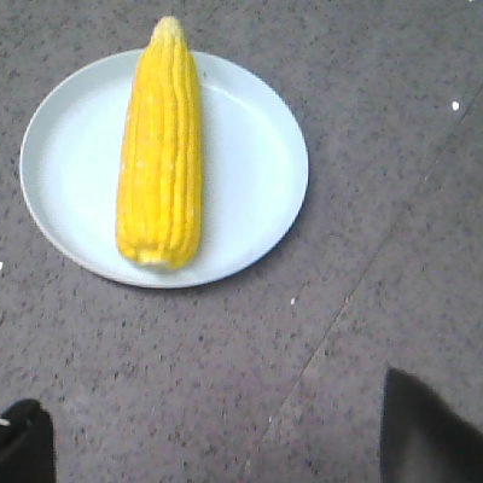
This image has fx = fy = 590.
The plate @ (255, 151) has a depth from the camera of 40.8cm.
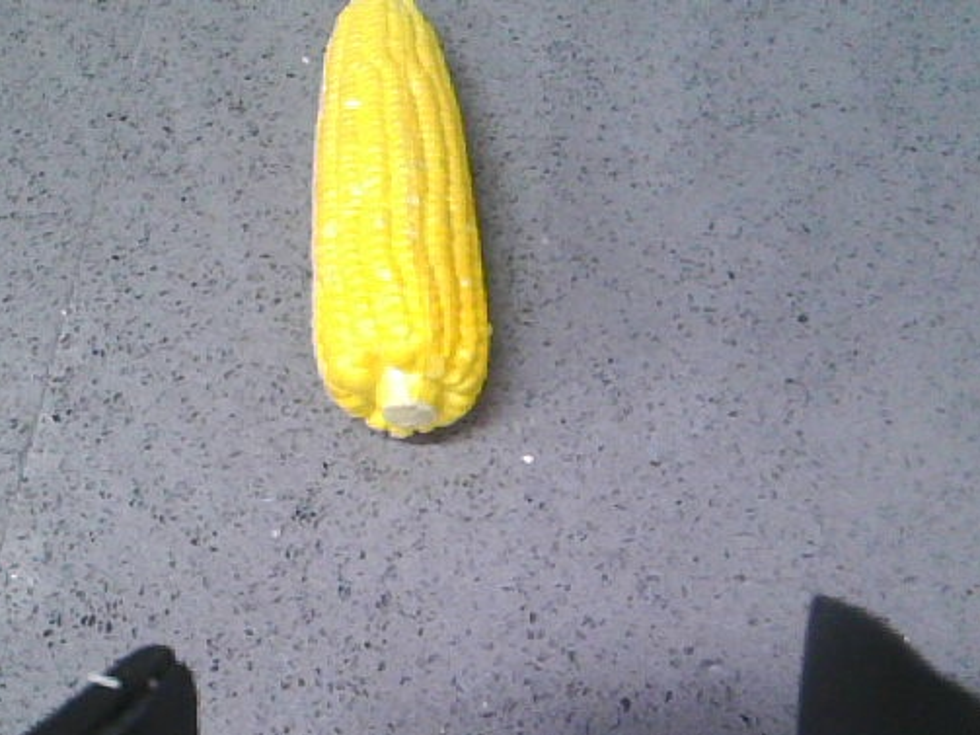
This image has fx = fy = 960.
The corn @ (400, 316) has a depth from the camera of 25.4cm.
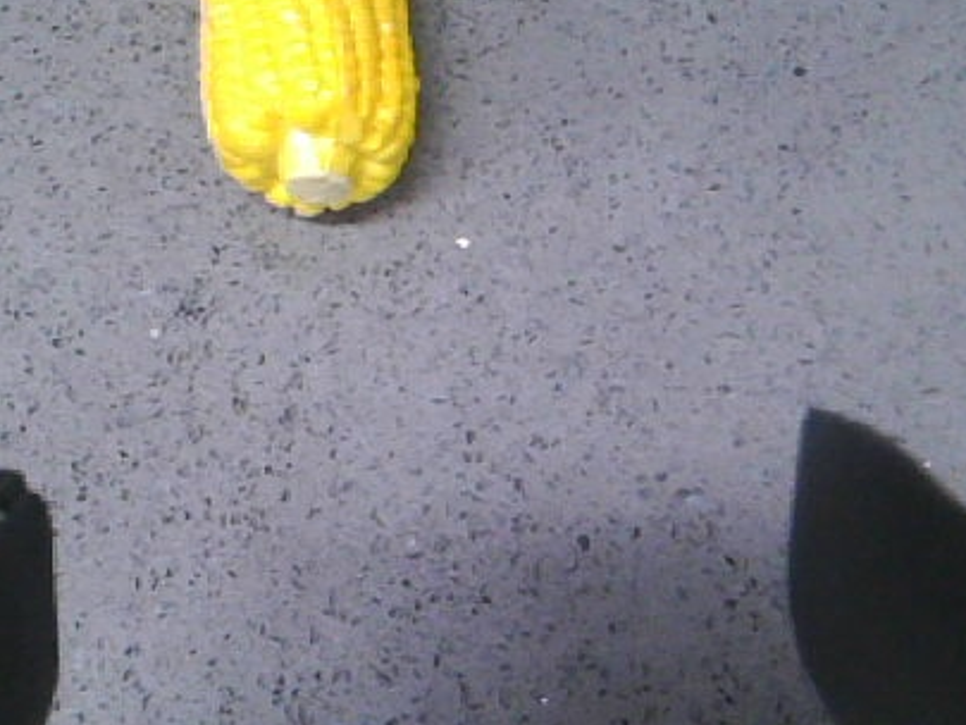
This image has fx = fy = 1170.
The corn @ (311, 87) has a depth from the camera of 25.4cm.
